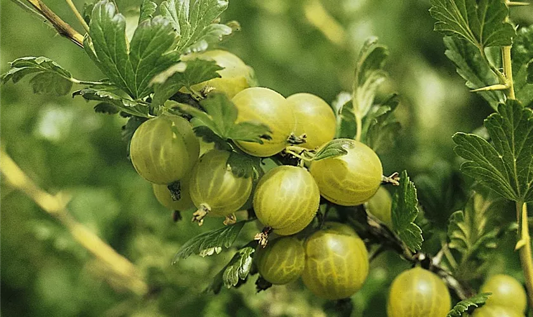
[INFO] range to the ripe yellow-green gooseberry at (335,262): 0.24 m
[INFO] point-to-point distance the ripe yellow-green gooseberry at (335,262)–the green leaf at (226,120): 0.05 m
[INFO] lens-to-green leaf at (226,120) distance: 0.22 m
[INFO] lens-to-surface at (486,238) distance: 0.26 m
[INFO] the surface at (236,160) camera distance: 0.23 m
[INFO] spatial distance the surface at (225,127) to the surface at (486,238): 0.09 m
